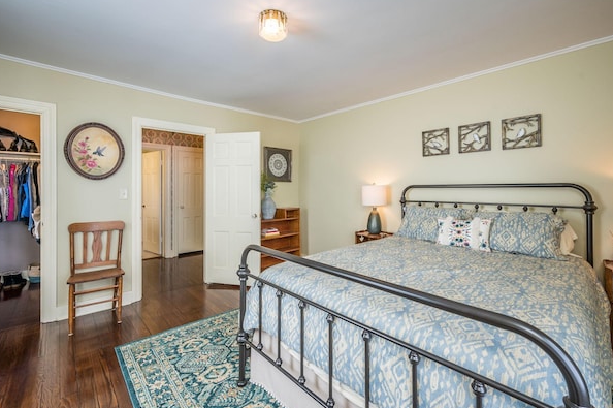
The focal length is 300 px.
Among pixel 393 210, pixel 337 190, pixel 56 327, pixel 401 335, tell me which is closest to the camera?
pixel 401 335

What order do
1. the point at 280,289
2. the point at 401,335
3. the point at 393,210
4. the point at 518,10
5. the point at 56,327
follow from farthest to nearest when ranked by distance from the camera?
the point at 393,210 > the point at 56,327 > the point at 518,10 > the point at 280,289 > the point at 401,335

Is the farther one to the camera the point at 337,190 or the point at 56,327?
the point at 337,190

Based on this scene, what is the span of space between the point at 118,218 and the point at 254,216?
1.56m

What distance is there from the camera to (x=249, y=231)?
4030 millimetres

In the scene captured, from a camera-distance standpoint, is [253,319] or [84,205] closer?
[253,319]

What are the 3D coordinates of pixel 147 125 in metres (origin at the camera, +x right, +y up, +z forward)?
(-1.92, 0.95, 3.63)

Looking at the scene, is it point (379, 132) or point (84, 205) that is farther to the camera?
point (379, 132)

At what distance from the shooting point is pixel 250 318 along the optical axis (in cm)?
193

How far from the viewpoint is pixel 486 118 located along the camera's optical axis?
3047mm

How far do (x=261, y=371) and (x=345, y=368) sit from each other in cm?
84

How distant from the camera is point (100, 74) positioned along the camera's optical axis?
10.5ft

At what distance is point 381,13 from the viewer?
6.83ft

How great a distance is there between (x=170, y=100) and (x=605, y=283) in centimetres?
469

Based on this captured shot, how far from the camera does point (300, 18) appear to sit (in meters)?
2.15

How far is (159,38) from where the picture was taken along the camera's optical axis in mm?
2443

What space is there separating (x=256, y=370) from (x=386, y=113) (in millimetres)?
3358

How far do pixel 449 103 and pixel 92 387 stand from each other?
406 centimetres

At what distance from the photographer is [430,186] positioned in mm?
3431

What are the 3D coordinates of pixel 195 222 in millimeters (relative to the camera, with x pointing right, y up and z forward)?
(-2285, -385, 6180)

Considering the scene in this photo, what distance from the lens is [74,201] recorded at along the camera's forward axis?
3.18m

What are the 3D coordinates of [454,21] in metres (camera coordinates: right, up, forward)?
(1.09, 1.34, 2.15)

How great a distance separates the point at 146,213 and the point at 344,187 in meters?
4.31
